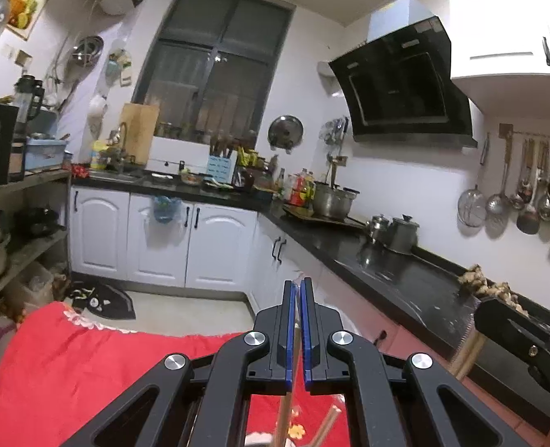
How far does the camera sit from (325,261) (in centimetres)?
80.6

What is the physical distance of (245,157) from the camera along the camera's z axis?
1945 millimetres

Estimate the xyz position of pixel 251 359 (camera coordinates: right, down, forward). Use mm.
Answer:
(-7, 40, 68)

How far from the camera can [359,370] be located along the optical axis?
59 millimetres

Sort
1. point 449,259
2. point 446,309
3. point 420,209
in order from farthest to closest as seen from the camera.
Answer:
point 420,209 → point 449,259 → point 446,309

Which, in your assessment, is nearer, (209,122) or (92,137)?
(92,137)

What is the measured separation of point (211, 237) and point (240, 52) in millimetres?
1642

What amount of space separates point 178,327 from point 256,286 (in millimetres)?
534

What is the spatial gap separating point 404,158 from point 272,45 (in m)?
1.65

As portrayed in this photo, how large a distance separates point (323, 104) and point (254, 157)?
0.81m

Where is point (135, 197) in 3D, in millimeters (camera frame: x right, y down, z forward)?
(-823, -158, 1333)

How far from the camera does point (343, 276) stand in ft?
2.33

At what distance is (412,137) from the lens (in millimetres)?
1086

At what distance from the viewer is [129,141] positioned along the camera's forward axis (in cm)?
164.7

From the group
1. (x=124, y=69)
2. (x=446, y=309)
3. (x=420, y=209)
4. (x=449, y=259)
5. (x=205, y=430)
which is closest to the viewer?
(x=205, y=430)

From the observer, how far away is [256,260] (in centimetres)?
153.5

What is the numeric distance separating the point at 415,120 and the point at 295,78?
52.14 inches

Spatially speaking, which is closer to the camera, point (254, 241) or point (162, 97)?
point (254, 241)

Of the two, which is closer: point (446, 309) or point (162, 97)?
point (446, 309)

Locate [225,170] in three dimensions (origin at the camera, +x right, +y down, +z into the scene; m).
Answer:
(-0.396, -0.420, 1.974)

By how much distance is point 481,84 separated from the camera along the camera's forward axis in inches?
22.04

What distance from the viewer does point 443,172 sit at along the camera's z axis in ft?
3.20

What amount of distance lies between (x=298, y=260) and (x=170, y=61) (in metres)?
2.02
